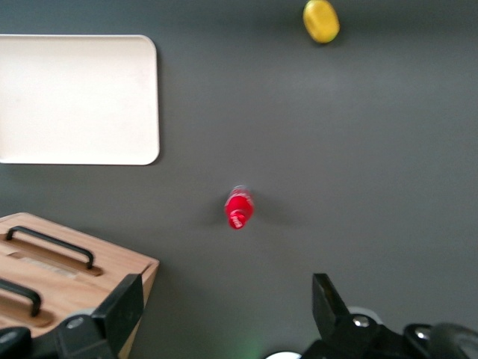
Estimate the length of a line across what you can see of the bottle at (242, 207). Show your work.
Actual span ≈ 5.3 cm
Endpoints: (225, 207), (253, 207)
Span in pixels = 253 − 225 = 28 px
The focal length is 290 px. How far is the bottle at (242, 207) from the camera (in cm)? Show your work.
Distance from the camera = focal length × actual span ÷ span in pixels = 290 × 5.3 ÷ 28 = 54.9 cm
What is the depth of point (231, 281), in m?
0.664
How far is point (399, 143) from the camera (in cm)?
61.3
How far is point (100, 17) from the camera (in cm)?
57.7
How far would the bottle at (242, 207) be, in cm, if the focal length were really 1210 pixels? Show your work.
Distance from the camera = focal length × actual span ÷ span in pixels = 1210 × 5.3 ÷ 28 = 229.0 cm
